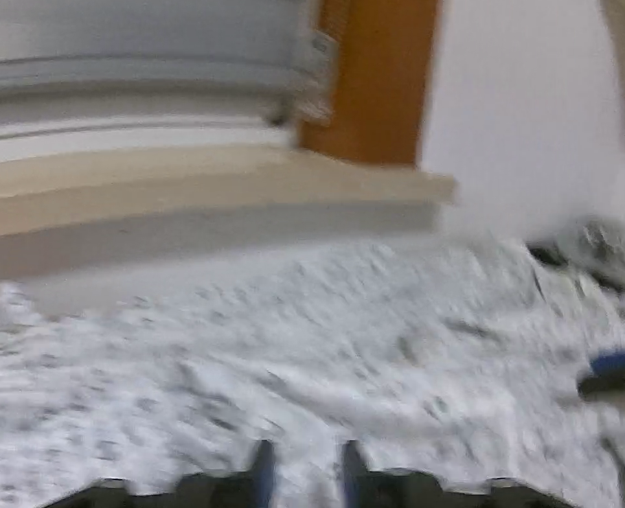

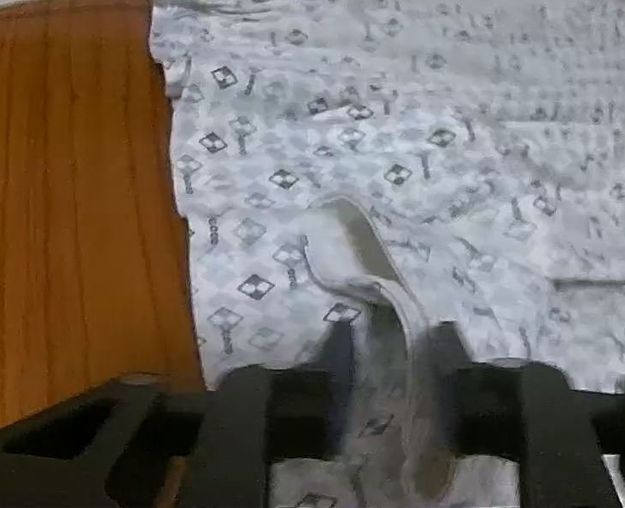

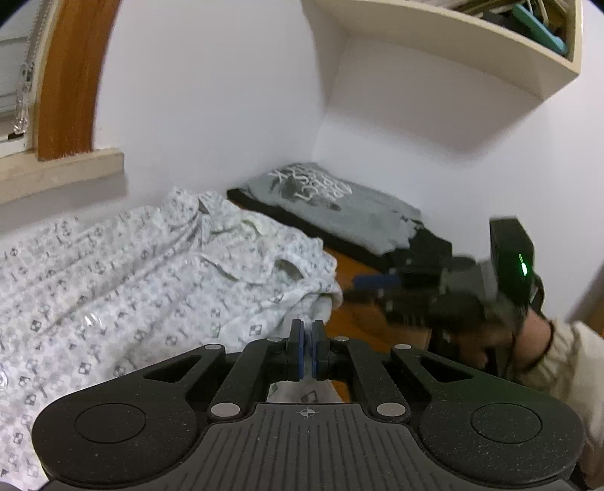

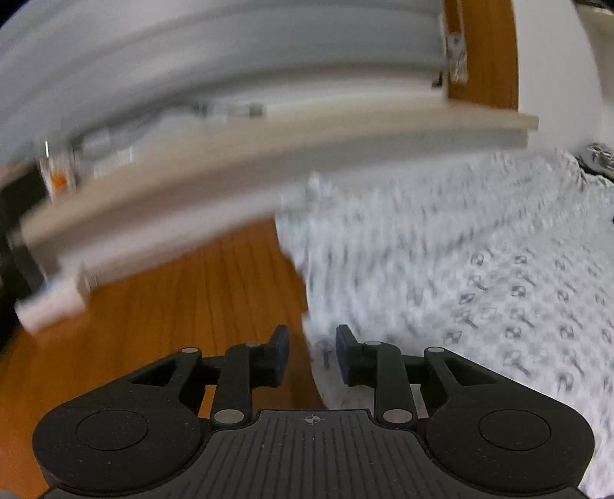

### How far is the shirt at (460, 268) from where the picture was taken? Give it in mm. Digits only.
210

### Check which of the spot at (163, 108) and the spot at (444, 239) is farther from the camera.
spot at (163, 108)

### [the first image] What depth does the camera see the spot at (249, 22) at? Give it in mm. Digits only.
436

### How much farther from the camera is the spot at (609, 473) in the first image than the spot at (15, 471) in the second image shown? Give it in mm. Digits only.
173

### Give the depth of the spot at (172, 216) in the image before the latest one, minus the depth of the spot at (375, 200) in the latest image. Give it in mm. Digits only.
47

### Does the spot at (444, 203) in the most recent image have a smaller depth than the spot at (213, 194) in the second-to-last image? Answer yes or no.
Yes

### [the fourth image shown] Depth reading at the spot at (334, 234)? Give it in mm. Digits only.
278

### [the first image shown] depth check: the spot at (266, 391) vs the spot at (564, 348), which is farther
spot at (564, 348)

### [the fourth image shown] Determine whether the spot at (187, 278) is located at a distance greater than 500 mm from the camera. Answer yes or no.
No

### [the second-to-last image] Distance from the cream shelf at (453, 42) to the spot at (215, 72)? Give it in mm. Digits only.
479

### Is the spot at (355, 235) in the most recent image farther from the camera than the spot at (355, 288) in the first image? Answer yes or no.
No

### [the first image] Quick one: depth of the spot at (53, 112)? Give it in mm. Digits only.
370

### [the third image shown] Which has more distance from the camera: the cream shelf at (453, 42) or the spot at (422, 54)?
spot at (422, 54)

